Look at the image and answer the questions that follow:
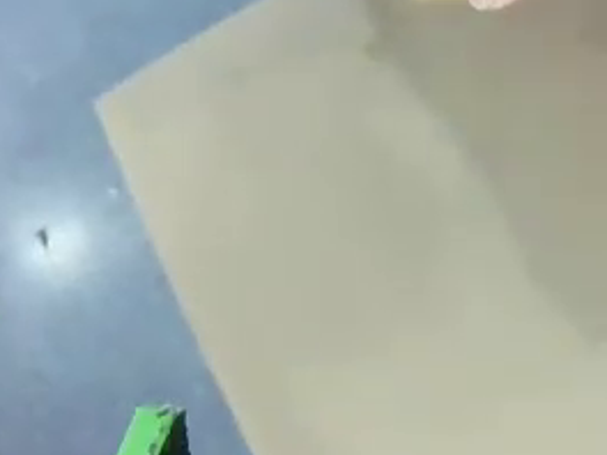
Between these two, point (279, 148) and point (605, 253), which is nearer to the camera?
point (605, 253)

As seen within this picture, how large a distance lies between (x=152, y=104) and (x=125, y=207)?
100.1 cm

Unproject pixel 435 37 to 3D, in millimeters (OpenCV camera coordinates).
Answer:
(114, -167, 715)

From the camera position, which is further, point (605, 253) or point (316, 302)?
point (316, 302)

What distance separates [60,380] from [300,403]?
3.843 ft

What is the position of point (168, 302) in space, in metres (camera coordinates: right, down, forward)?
(-0.278, 0.153, 1.696)

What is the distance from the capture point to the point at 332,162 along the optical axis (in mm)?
724

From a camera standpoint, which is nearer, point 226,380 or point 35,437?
point 226,380

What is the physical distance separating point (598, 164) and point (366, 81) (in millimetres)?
215

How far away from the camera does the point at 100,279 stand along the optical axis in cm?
174.1

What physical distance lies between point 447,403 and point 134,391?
114.1cm

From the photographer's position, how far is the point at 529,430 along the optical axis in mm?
656

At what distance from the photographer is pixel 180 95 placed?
0.768 meters

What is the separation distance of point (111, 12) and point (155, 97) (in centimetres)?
113.4

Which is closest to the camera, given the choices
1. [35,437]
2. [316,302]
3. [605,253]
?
[605,253]

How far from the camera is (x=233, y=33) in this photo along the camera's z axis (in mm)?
764

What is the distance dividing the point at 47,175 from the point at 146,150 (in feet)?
3.665

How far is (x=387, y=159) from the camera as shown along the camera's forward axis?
712mm

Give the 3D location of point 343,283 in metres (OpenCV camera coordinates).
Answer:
(0.034, 0.048, 0.708)

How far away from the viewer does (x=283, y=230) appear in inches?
28.63

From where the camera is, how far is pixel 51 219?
5.860ft

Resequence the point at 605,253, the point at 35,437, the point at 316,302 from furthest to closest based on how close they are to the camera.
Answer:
the point at 35,437, the point at 316,302, the point at 605,253

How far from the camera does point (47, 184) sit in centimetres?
179.9
